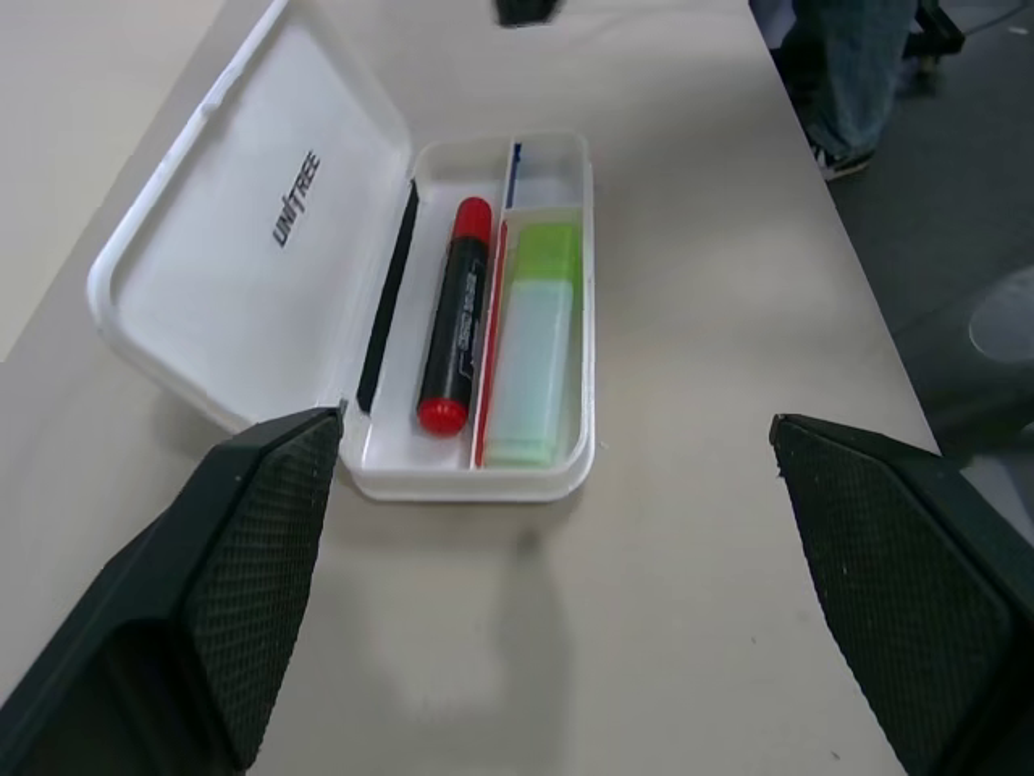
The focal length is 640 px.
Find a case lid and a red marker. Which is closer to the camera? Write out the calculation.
Case lid: at (244, 243), depth ≈ 18.2 cm
Red marker: at (456, 316), depth ≈ 23.2 cm
Compare the depths: 18.2 < 23.2
Answer: case lid
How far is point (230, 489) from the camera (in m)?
0.069
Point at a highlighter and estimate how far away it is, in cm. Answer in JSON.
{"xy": [533, 346], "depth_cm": 22.0}
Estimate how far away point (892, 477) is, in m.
0.073
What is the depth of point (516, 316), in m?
0.231
